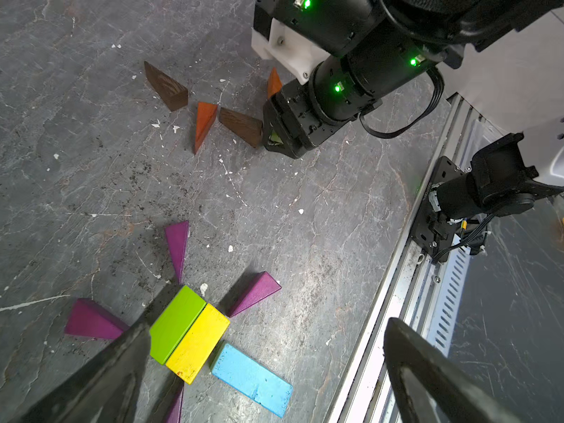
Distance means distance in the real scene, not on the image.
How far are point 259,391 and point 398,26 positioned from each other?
31.0cm

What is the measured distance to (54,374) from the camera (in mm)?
201

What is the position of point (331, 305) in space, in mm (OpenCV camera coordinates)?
(64, 113, 316)

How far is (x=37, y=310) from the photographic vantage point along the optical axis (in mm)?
207

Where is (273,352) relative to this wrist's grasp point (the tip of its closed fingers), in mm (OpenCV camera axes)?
(-5, 103, 177)

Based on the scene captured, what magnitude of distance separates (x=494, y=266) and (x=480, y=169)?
205 millimetres

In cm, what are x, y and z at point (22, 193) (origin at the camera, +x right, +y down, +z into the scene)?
(-26.7, -1.7, 22.4)

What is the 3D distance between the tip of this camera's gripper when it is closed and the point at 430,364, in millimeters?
55

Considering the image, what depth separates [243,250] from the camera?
0.962 ft

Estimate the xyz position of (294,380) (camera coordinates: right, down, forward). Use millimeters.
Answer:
(13, 178, 274)

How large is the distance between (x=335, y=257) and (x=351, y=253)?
0.028 meters

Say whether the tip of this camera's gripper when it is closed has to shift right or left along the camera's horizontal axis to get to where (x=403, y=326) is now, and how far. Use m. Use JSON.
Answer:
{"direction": "right", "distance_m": 0.048}

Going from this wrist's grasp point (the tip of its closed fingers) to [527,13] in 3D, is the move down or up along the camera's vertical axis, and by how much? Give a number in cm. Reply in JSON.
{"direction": "up", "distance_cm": 14.5}

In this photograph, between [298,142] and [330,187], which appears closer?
[298,142]

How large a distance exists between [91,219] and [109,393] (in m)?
0.232

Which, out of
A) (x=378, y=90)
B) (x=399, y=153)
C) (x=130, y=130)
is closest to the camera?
(x=378, y=90)

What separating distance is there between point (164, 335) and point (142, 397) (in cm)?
6.2

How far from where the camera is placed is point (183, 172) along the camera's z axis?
292 mm

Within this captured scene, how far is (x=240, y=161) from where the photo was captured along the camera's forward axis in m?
0.326

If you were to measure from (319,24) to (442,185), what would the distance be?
14.89 inches

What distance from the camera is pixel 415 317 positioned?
0.358 meters

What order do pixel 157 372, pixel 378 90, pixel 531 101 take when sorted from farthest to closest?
pixel 531 101
pixel 157 372
pixel 378 90

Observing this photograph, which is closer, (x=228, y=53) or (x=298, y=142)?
(x=298, y=142)

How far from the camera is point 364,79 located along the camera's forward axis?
0.621ft

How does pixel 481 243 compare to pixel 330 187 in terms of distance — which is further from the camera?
pixel 481 243

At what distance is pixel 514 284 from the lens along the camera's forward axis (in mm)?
456

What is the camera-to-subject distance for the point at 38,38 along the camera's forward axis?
10.66 inches
